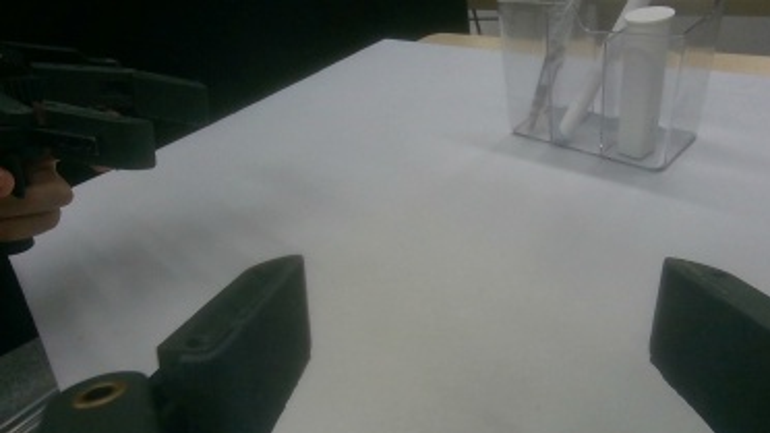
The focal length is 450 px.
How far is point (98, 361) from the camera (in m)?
0.255
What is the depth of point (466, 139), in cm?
37.6
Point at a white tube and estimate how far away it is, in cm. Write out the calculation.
Position in the image: (646, 32)
Endpoints: (621, 78), (664, 84)
Apparent size = √((664 - 621)² + (84 - 78)²) = 43 px
Real size ≈ 2.5 cm
Depth = focal length · real size / apparent size = 450 · 2.5 / 43 = 26.2 cm
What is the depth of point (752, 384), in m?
0.070
